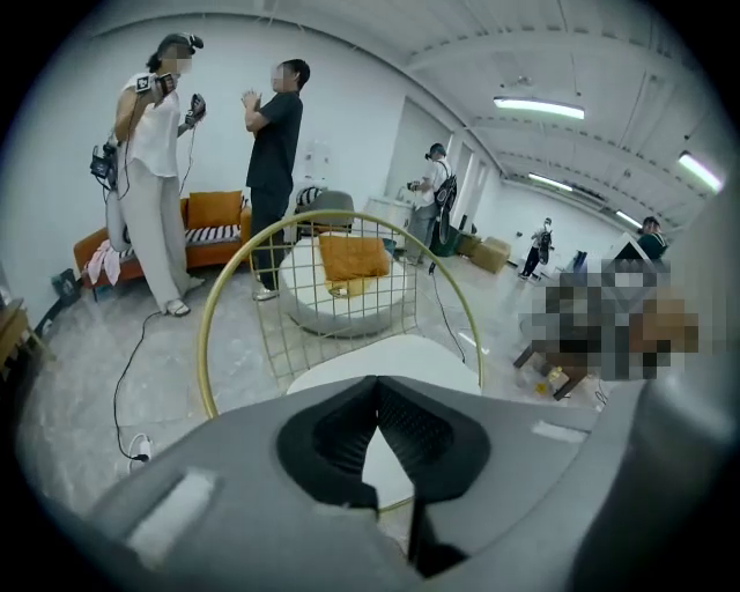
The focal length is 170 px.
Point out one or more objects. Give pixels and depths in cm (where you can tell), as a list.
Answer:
- round white pouf [346, 304]
- cushion [393, 361]
- chair stand people [272, 161]: 76.8 cm
- orange sofa [213, 213]

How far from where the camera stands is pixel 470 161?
3.23 metres

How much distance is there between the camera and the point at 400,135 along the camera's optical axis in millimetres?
2056

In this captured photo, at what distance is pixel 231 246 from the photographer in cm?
114.8

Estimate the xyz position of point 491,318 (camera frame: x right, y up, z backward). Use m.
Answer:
(1.269, -0.273, -1.659)

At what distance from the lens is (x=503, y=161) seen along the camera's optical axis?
3.25 m

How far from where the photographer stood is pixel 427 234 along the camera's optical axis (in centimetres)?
231.9

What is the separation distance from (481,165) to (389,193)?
3.33 metres

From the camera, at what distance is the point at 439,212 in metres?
2.10

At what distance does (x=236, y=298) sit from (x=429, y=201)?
7.611 ft

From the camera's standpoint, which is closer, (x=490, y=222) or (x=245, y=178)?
(x=245, y=178)

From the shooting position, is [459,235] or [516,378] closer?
[516,378]

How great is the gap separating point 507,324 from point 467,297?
1.783 feet

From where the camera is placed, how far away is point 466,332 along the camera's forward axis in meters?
1.35

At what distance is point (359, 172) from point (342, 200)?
1.22m

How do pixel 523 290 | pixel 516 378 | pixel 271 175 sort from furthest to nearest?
pixel 523 290
pixel 516 378
pixel 271 175

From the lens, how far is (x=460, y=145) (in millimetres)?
2658

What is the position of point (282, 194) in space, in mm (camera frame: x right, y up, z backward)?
(-556, 604, -917)
